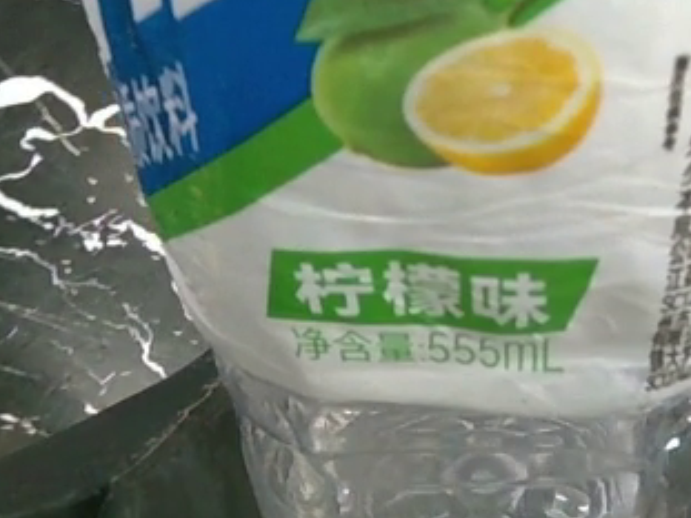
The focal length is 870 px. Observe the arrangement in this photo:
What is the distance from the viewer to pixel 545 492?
0.093 m

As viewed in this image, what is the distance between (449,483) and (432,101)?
0.048 m

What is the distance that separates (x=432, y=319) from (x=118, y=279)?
0.317m

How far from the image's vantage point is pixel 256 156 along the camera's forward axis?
0.227 feet

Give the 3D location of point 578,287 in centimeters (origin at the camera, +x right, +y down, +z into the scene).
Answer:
(2.0, 0.2, 7.2)

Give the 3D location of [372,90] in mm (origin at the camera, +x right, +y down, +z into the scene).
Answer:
(2, -12, 63)

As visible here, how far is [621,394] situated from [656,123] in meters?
0.032

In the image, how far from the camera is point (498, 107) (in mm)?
61

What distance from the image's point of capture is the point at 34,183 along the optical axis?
0.374 m

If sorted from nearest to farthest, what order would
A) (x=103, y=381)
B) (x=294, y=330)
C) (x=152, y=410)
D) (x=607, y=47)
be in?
(x=607, y=47), (x=294, y=330), (x=152, y=410), (x=103, y=381)

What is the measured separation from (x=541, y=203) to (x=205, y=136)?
27 mm

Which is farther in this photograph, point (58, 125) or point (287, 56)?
point (58, 125)

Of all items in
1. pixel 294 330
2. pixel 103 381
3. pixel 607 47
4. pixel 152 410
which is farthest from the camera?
pixel 103 381

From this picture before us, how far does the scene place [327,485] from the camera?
0.100 meters

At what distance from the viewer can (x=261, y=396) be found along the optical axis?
94 mm

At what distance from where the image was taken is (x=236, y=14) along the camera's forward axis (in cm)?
6.2

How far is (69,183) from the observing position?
380 millimetres

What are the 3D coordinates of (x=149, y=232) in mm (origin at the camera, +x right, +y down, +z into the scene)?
(-82, -12, 389)

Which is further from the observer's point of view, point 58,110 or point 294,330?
point 58,110

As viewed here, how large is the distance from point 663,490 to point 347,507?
0.036 meters

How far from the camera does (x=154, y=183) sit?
0.077 m

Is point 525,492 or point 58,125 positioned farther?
point 58,125
